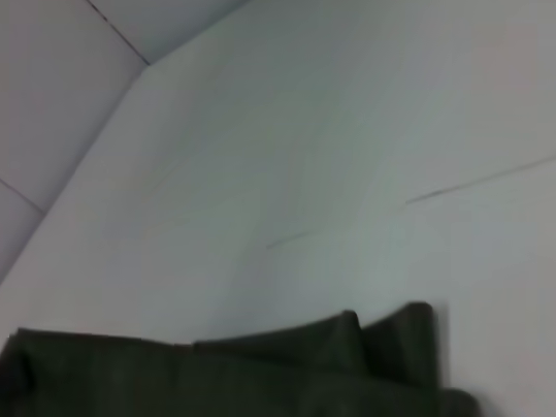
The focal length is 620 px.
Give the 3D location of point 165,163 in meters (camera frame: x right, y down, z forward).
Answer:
(-0.143, -0.057, 0.793)

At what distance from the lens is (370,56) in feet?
2.02

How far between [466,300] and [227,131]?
17.51 inches

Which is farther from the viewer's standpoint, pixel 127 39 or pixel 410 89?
pixel 127 39

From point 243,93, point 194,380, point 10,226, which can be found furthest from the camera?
point 10,226

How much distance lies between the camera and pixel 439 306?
0.35 meters

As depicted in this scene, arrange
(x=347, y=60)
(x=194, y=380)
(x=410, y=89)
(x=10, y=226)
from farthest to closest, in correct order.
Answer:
(x=10, y=226), (x=347, y=60), (x=410, y=89), (x=194, y=380)

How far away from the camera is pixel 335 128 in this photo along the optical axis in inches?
22.15

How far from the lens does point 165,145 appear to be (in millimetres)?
842

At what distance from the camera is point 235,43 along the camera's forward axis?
94.2 cm

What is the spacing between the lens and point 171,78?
41.18 inches

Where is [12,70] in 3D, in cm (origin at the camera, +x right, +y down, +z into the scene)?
(-42.8, -22.3, 102.0)

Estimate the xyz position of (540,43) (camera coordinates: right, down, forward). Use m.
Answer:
(0.187, -0.118, 0.451)

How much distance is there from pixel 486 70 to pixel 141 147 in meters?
0.56

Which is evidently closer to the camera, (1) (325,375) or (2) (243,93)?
(1) (325,375)

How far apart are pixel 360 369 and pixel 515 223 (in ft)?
0.39

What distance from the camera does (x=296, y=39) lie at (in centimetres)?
78.2

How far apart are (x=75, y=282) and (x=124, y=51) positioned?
0.60m

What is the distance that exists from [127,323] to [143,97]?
0.60 metres

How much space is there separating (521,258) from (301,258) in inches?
6.72

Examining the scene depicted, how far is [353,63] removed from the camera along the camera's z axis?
62.8 cm

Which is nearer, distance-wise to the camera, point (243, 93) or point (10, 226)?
point (243, 93)

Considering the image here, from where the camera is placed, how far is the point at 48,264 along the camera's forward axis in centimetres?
83.2
